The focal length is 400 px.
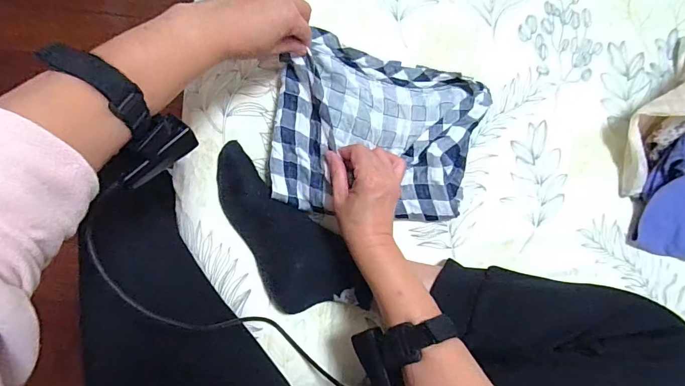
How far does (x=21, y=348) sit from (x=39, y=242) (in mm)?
59

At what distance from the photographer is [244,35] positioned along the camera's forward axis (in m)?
0.367

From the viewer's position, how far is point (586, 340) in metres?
0.382

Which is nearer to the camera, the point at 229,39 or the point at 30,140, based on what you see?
the point at 30,140

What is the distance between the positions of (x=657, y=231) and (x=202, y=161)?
0.592 m

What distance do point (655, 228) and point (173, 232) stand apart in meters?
0.631

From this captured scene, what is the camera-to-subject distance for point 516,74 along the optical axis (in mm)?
542

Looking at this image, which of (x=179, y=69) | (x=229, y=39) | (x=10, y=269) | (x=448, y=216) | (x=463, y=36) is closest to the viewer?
(x=10, y=269)

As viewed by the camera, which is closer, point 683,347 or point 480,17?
point 683,347

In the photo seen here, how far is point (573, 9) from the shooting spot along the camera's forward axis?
562mm

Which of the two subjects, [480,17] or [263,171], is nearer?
[263,171]

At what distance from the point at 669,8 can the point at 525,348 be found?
550 millimetres

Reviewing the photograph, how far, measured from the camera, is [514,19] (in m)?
0.551

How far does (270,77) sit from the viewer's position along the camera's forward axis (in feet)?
1.644

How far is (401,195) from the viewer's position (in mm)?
469

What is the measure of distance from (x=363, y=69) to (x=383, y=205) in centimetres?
17.7

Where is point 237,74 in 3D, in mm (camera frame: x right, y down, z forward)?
(-133, -150, 502)

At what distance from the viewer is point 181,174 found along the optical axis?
50.6cm

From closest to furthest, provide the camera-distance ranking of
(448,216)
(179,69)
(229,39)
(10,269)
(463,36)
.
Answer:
(10,269)
(179,69)
(229,39)
(448,216)
(463,36)

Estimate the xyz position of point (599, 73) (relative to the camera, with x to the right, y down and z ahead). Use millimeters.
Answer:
(359, -167, 555)

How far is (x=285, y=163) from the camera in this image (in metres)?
0.466

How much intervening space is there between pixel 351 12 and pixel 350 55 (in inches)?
3.22

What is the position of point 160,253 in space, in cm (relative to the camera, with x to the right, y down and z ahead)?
(-23.5, 7.7, 51.1)
